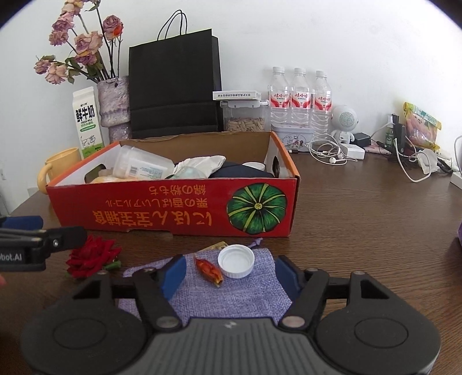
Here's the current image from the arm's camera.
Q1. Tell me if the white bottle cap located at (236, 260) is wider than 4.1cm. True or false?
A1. False.

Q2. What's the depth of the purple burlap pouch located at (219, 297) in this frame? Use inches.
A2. The camera is 5.8in from the purple burlap pouch located at (219, 297).

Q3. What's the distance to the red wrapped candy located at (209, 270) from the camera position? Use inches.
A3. Close to 6.4in.

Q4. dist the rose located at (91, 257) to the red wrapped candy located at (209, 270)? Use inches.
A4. Around 4.5in.

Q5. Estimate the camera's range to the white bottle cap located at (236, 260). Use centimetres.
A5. Its depth is about 17.2cm.

